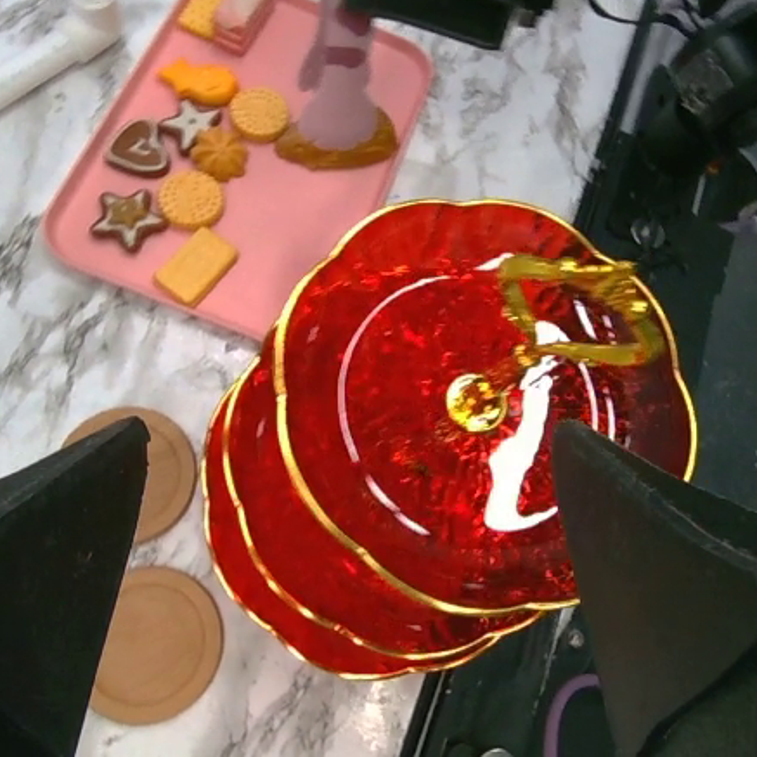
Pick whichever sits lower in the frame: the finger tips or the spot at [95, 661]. the spot at [95, 661]
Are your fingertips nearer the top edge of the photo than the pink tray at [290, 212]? no
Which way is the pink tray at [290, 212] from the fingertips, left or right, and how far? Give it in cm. left by 6.1
